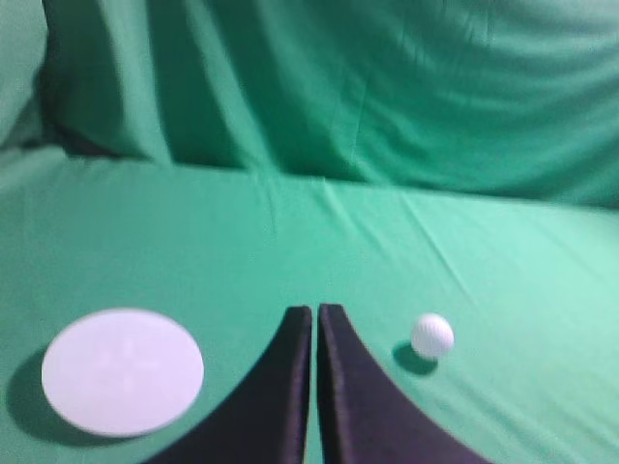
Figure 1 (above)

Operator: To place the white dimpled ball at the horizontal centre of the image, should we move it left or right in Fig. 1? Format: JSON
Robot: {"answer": "left"}
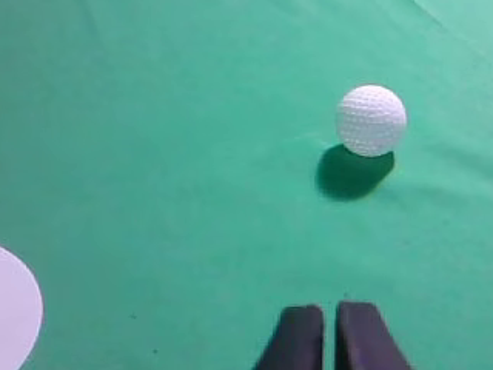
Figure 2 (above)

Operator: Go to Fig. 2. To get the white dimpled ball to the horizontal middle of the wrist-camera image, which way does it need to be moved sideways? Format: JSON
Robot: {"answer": "left"}
